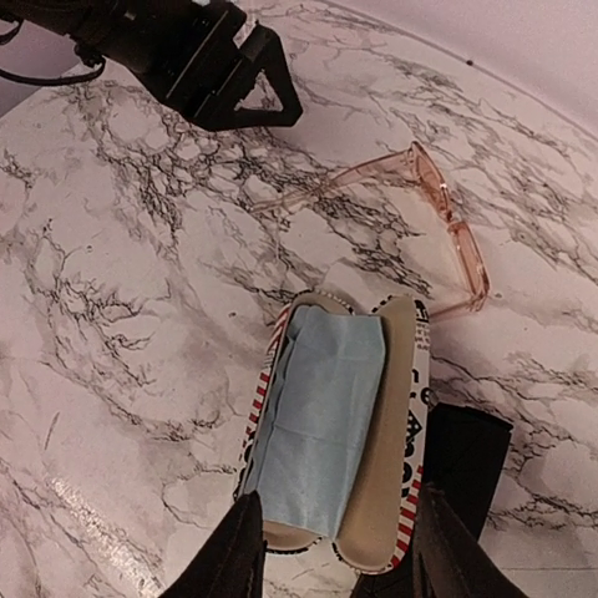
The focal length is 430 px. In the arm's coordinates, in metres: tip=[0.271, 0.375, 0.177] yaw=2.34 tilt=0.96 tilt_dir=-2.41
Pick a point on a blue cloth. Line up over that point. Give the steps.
Blue cloth: at (332, 360)
Spot straight below the gripper: (323, 514)
Gap right in the image: about 0.005 m
Gap up in the image: about 0.093 m
Image right, in the arm's axes = (cos(yaw), sin(yaw)) = (cos(2.34), sin(2.34)) = (-0.696, 0.718)
Image up, in the arm's axes = (-sin(yaw), cos(yaw)) = (-0.718, -0.696)
Move = gap right * image right + gap up * image up = 0.005 * (-0.696, 0.718) + 0.093 * (-0.718, -0.696) = (-0.070, -0.061) m
Goal = tip + move = (0.271, 0.375) + (-0.070, -0.061) = (0.201, 0.314) m
Length of the move = sqrt((-0.070)^2 + (-0.061)^2) = 0.093 m
Lined up already (within 0.02 m)? 0.093 >= 0.02, so no
